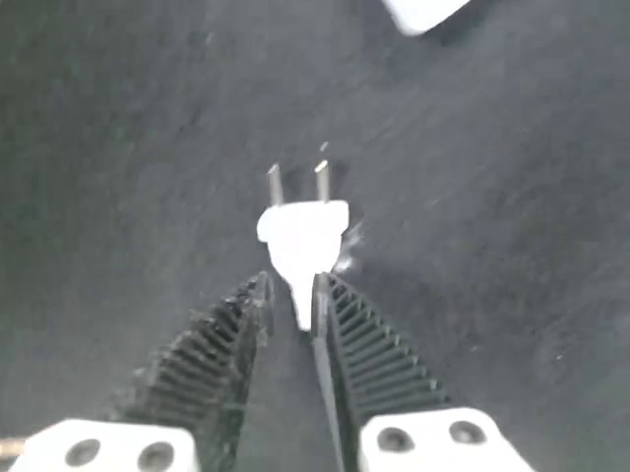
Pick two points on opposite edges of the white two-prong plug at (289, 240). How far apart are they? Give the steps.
Real size: about 2.6 cm
Edge pixels: (257, 234), (340, 251)
Size in the image = sqrt((340 - 257)^2 + (251 - 234)^2) = 85 px
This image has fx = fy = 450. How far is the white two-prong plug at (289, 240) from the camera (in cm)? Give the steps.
Depth = focal length * real size / size in the image = 450 * 2.6 / 85 = 13.8 cm
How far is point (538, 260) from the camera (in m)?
0.143
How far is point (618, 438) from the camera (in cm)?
17.2
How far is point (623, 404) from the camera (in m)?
0.166
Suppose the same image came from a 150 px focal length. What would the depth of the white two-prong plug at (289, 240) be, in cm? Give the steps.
Depth = focal length * real size / size in the image = 150 * 2.6 / 85 = 4.6 cm
